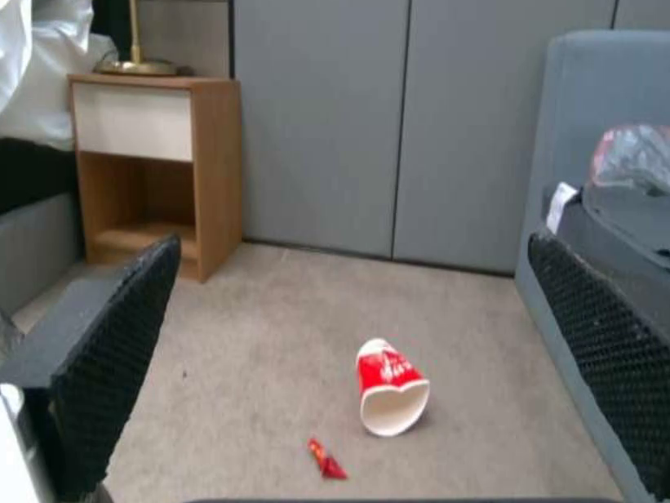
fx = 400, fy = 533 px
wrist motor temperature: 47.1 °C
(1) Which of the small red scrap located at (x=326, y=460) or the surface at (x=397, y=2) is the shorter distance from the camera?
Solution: small red scrap located at (x=326, y=460)
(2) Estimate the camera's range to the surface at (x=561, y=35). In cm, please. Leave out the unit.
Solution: 114.1
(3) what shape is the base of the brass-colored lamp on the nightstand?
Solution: Round and flat
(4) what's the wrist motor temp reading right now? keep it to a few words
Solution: 47.1 °C
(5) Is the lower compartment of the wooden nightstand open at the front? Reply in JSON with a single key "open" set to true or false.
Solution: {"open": true}
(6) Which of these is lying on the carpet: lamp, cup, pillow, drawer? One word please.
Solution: Cup
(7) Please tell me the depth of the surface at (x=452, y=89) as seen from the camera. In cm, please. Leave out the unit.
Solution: 121.9
